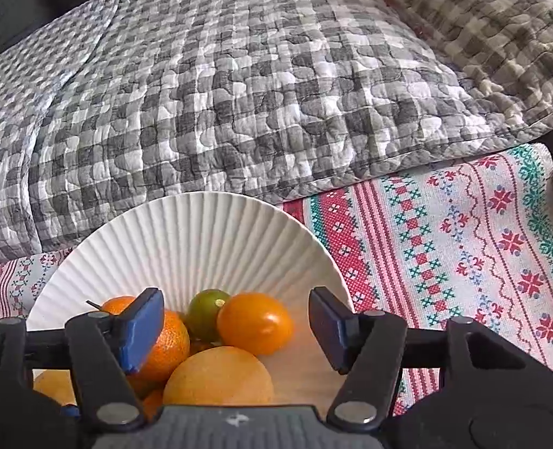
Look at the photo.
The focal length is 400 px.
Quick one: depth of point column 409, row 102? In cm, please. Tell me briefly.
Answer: Close to 23.7 cm.
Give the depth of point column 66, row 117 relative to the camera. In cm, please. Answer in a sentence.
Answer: It's about 32.5 cm away.
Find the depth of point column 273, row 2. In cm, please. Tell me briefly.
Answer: Roughly 35.9 cm.
